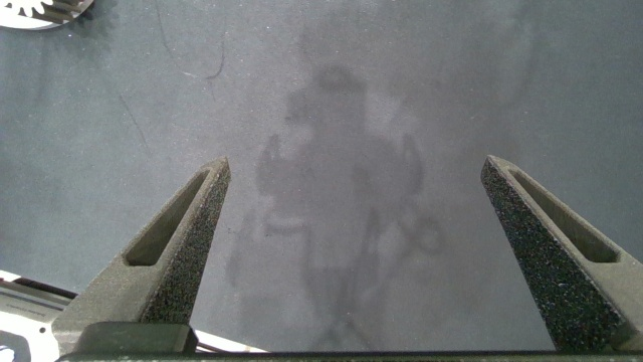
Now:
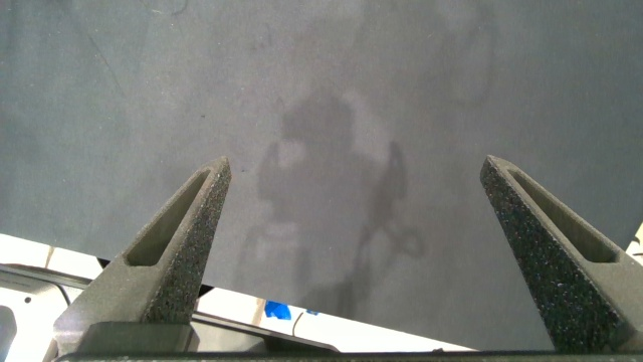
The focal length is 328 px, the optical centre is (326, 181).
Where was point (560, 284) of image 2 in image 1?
on the gripper
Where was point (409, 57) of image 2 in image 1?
[447, 137]
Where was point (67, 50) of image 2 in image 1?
[96, 107]
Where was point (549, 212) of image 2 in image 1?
on the gripper
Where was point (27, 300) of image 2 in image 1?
[42, 330]
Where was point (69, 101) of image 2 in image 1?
[95, 155]
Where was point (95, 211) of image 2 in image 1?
hidden
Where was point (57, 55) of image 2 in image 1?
[86, 111]
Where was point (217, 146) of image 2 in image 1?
[242, 209]
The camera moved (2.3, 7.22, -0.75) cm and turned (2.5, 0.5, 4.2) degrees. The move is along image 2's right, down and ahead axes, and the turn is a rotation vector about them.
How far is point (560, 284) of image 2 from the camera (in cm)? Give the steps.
Match in image 1: it moves with the camera, so can't triangulate
Depth by eye: about 8.1 cm
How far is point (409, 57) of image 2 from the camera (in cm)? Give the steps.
Match in image 1: (447, 137)
Lens distortion: small
Corrected for the turn = (447, 137) rotated by (-2.5, -0.5, -4.2) degrees = (440, 143)
Shift in y = 143 - 57 = 86 px
Pixels from centre = 143 - 181 = -38 px
Depth = (focal length * move down - pixels from centre * move ahead) / shift = (328 * 7.22 - (-38) * (-0.75)) / 86 = (2368.16 - 28.5) / 86 = 2339.66 / 86 = 27.2 cm
